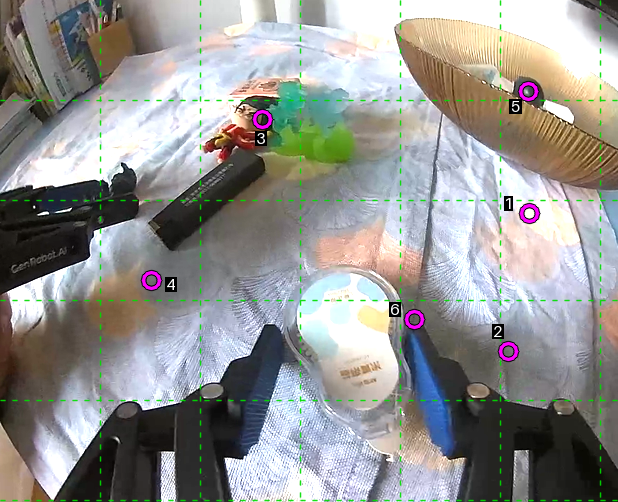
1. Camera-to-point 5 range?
20.7 centimetres.
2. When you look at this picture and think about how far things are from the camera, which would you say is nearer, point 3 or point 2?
Point 2.
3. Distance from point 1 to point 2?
9.6 centimetres.
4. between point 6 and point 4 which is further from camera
Point 4.
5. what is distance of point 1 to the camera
15.1 centimetres.
